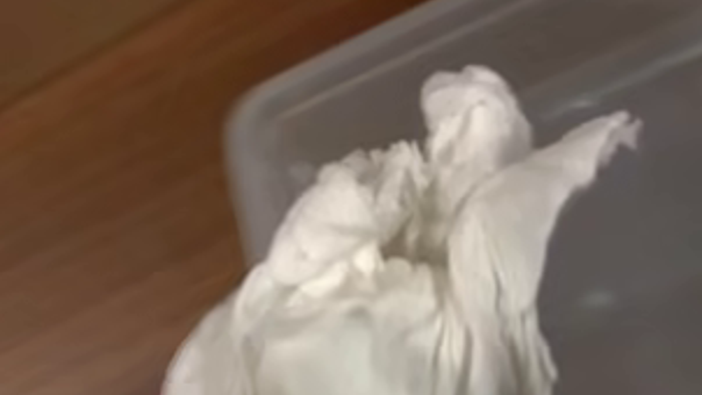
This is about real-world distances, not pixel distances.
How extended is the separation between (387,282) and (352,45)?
166 mm

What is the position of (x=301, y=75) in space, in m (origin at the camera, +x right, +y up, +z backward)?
(-0.017, 0.040, -0.255)

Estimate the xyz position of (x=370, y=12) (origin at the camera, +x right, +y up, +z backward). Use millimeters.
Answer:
(10, 91, -380)

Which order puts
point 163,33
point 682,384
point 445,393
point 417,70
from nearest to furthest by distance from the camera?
1. point 445,393
2. point 417,70
3. point 682,384
4. point 163,33

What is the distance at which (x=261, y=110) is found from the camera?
0.840ft

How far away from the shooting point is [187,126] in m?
0.39

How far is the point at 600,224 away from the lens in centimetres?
31.5

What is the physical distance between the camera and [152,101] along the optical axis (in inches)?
15.81

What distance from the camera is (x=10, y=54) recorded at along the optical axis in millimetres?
404

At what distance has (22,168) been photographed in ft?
1.35

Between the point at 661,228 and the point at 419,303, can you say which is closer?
the point at 419,303

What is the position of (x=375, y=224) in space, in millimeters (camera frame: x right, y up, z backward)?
(3, -4, -104)

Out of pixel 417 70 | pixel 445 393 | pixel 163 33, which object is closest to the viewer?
pixel 445 393

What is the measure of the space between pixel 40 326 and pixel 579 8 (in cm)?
29.4

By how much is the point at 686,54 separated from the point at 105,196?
0.28 m

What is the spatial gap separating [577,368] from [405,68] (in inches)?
5.51

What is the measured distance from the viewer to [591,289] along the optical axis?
30.7cm

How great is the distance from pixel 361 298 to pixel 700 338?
238 mm

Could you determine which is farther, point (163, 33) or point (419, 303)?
point (163, 33)

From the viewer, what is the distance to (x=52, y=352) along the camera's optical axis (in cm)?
37.1

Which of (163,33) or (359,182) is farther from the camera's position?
(163,33)

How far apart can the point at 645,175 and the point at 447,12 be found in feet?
0.41

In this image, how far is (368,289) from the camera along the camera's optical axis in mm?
98
